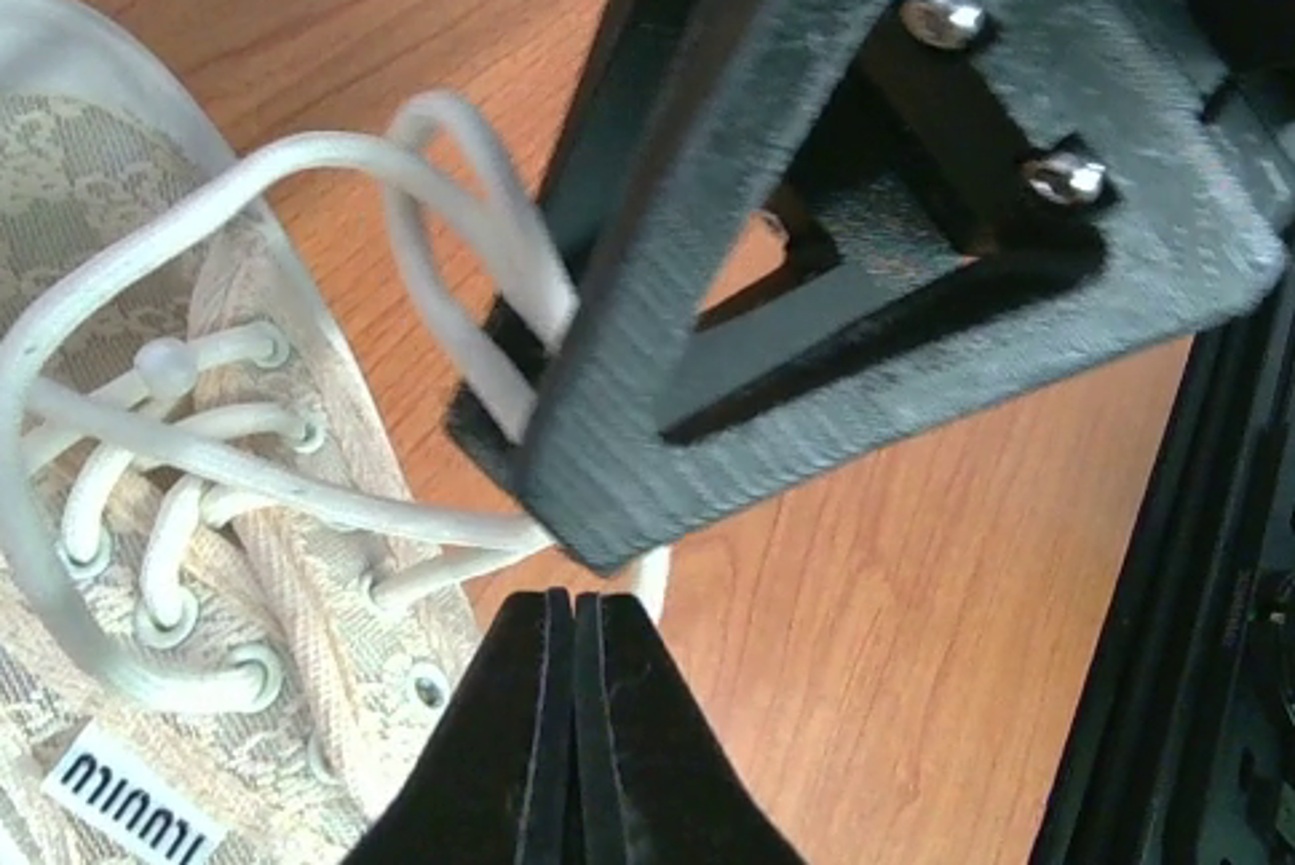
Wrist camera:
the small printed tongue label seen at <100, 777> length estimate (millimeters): 24
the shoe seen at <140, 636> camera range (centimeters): 14.8
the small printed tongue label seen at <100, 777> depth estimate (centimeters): 14.2
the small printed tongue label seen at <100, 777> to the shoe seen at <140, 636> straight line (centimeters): 1.9
